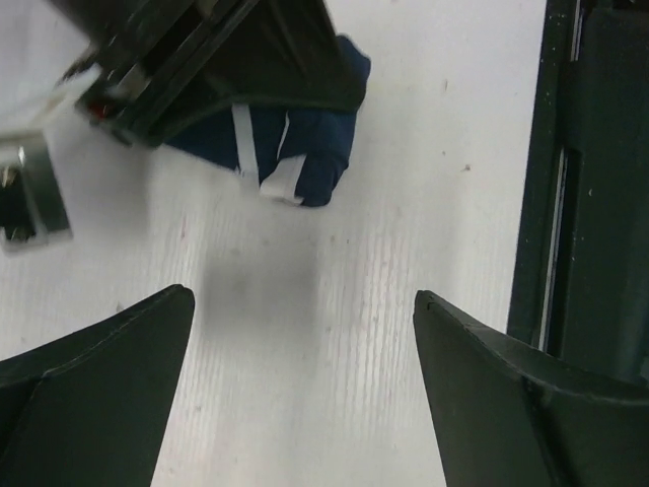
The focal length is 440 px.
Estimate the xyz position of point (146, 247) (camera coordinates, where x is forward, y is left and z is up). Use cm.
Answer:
(23.7, 9.7, -0.2)

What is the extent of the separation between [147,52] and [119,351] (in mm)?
101

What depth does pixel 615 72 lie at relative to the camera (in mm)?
275

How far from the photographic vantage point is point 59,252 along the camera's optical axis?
23.1cm

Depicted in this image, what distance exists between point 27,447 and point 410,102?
9.54 inches

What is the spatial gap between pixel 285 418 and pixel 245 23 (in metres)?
0.200

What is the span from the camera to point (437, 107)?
25.9 centimetres

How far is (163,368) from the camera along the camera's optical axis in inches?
4.85

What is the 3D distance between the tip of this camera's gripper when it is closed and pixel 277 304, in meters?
0.100

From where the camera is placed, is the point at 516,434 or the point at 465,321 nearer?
the point at 516,434

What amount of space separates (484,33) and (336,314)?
188 mm

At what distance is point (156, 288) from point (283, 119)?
11.4 cm

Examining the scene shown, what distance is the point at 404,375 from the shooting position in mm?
255

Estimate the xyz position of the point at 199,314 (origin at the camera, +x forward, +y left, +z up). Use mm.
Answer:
(241, 69, -39)

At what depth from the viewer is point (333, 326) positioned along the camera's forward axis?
0.819 ft

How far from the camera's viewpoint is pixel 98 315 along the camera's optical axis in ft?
0.767

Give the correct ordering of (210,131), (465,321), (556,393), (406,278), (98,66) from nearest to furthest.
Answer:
(556,393) < (465,321) < (98,66) < (210,131) < (406,278)

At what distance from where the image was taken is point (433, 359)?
0.123m

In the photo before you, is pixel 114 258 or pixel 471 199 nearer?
pixel 114 258

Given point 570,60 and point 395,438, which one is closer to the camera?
point 395,438

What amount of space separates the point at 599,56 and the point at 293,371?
0.268m

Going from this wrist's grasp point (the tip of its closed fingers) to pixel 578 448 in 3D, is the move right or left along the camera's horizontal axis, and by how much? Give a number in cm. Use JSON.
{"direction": "right", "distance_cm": 4.0}

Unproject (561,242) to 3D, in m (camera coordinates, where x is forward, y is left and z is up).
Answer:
(0.270, -0.145, 0.000)

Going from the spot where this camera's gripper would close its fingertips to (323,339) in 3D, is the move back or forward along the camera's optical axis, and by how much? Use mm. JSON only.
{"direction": "forward", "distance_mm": 100}

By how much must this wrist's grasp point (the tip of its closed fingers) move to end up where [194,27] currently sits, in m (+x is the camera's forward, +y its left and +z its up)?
(0.009, 0.039, 0.097)

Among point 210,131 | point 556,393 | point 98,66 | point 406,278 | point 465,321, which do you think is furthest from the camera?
point 406,278

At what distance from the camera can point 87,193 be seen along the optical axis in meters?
0.234
